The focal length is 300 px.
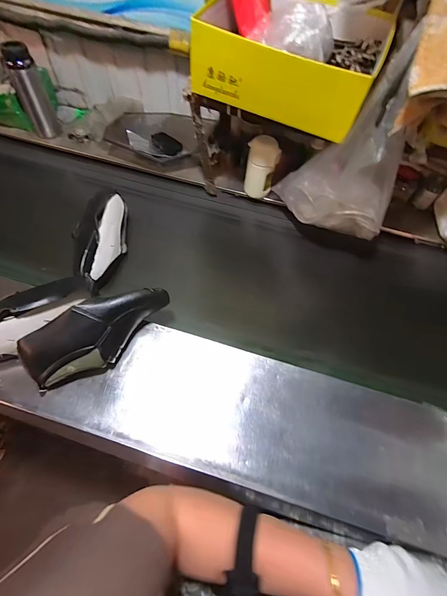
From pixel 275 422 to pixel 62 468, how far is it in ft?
3.428

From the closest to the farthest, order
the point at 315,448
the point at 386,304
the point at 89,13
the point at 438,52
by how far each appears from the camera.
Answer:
the point at 438,52 < the point at 315,448 < the point at 386,304 < the point at 89,13

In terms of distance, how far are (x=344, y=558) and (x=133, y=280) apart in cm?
67.9

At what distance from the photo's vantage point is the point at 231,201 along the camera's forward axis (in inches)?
35.05

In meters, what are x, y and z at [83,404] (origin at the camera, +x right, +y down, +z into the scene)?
(-0.245, 0.188, 0.522)

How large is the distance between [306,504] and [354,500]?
0.263 ft

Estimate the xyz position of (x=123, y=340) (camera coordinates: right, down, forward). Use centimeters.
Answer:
(-18.8, 8.1, 55.8)

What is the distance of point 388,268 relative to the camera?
2.393 ft

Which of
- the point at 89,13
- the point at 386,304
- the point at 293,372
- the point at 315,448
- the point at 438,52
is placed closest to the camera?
the point at 438,52

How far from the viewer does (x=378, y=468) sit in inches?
19.82

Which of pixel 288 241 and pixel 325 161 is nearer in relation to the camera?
pixel 325 161

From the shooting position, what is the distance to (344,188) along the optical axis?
632mm

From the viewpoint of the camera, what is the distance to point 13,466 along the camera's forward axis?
113.6 cm

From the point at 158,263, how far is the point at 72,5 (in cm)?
72.9

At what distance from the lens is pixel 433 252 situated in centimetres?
81.3

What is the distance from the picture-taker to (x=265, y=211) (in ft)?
2.888

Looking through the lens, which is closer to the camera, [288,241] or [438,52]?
[438,52]

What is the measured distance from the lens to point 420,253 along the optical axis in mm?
792

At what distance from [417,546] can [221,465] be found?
0.316 m

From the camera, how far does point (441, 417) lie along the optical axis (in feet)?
1.792

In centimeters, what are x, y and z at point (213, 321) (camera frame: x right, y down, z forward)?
(-2.9, 7.0, 89.5)

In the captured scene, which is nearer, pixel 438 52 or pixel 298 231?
pixel 438 52

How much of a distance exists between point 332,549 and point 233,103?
28.69 inches
